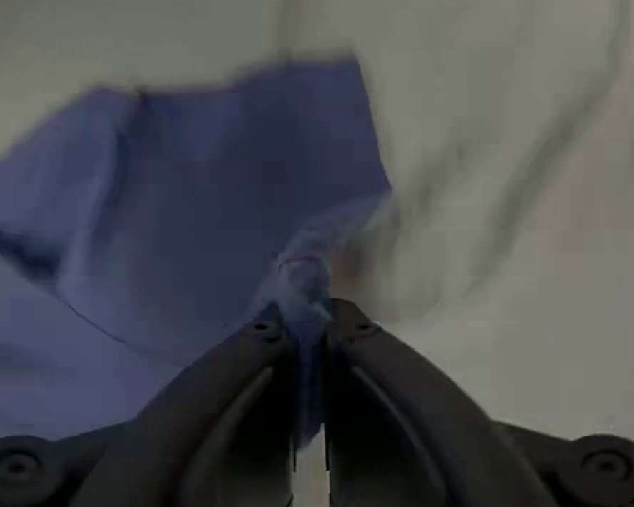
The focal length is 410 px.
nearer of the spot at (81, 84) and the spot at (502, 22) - The spot at (502, 22).
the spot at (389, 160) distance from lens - 20 centimetres.
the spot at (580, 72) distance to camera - 18 centimetres.
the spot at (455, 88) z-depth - 20 centimetres.
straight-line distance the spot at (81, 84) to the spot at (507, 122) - 33 centimetres.
